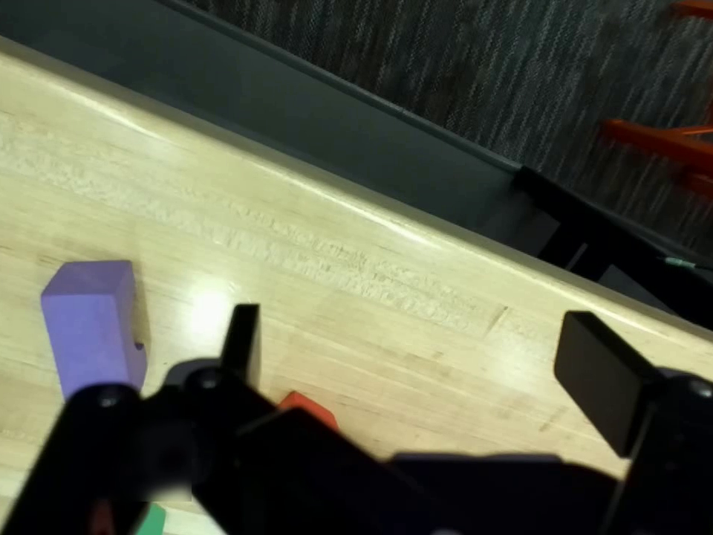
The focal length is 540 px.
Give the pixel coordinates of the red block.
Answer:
[312,408]

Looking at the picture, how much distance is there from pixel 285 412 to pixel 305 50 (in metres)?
1.26

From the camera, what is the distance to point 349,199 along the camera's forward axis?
306 millimetres

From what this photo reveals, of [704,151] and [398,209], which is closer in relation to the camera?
[398,209]

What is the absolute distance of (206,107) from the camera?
1.25 metres

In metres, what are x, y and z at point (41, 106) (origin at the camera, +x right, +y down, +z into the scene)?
(-0.154, -0.079, 0.255)

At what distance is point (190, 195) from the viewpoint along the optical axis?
0.29 metres

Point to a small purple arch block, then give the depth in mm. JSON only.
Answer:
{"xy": [91, 327], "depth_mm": 265}

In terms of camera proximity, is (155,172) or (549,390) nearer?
(155,172)

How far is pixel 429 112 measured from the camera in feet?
4.41

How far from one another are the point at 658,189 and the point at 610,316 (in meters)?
1.39

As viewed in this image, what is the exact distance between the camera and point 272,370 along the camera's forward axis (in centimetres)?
34.7

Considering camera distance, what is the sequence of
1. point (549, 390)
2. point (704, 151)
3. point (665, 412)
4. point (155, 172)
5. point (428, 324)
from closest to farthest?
point (665, 412) → point (155, 172) → point (428, 324) → point (549, 390) → point (704, 151)

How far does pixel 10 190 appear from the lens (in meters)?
0.27

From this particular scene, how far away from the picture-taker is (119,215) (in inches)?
11.22

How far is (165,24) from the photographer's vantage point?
1162mm

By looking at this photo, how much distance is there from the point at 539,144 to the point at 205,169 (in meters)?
1.30

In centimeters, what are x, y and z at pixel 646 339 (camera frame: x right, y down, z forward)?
(19.6, 4.9, 38.9)

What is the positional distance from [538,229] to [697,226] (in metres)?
0.51
